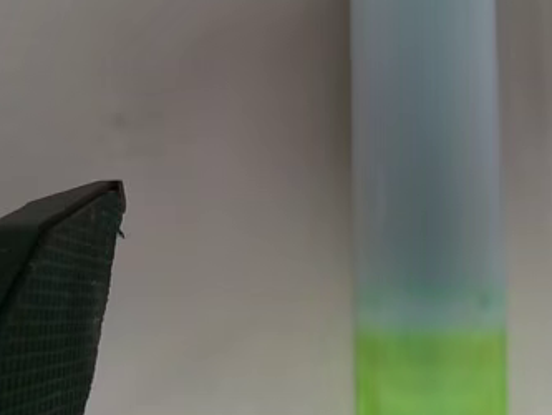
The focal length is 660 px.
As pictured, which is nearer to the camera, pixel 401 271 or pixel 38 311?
pixel 38 311

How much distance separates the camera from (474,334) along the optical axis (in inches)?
4.19

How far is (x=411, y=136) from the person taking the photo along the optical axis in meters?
0.105

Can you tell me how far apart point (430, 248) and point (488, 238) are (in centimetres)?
1.0

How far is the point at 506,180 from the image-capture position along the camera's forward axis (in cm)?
11.5

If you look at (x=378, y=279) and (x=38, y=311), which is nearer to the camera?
(x=38, y=311)

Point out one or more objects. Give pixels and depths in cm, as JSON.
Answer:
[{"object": "highlighter", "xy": [426, 206], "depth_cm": 10.5}]

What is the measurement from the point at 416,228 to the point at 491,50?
3.3 centimetres

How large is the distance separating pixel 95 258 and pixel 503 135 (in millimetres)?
72

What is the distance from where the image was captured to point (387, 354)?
0.108 metres

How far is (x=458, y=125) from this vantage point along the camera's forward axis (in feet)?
0.342

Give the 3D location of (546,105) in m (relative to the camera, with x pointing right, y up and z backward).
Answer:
(0.048, 0.018, -0.113)

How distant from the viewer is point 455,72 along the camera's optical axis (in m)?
0.103

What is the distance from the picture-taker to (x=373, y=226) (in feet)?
0.354

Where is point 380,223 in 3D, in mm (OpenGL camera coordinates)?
(17, -2, -107)

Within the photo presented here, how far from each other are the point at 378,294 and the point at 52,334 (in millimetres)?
54

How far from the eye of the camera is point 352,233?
118 mm

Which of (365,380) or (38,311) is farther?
(365,380)
